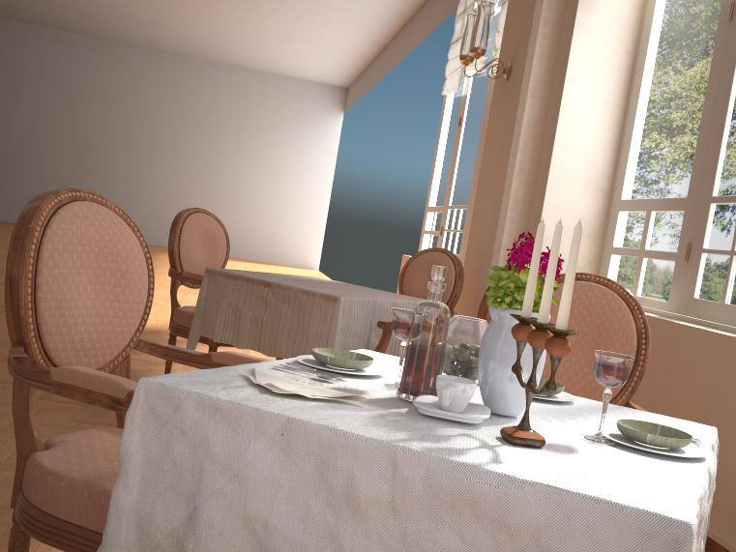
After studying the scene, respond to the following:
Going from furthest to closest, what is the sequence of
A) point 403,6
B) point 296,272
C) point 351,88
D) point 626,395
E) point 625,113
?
point 351,88, point 296,272, point 403,6, point 625,113, point 626,395

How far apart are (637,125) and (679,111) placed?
0.40 m

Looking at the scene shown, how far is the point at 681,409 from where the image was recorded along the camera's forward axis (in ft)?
10.1

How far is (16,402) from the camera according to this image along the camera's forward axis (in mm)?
1694

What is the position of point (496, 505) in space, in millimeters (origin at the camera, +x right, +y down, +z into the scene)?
(154, 274, 1018)

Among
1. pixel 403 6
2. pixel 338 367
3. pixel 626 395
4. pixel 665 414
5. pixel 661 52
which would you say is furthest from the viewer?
pixel 403 6

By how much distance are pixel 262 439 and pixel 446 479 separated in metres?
0.27

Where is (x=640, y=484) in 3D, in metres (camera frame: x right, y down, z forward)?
(0.35, 0.27, 1.07)

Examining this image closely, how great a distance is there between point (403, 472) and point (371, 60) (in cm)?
1472

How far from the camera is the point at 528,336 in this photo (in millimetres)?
1205

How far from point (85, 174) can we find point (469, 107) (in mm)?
12389

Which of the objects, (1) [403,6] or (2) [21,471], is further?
(1) [403,6]

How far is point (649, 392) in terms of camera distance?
3333 mm

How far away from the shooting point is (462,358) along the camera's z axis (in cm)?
146

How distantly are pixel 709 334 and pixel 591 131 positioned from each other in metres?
1.60

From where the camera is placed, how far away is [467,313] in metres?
4.76

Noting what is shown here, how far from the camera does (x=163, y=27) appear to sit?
15552 mm

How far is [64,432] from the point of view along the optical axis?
334cm

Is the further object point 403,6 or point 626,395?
point 403,6

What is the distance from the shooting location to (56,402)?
12.4ft

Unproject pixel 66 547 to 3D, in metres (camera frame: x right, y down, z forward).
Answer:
(-0.52, 0.47, 1.50)

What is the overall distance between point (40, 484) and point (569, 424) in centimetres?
93

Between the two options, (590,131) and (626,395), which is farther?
(590,131)
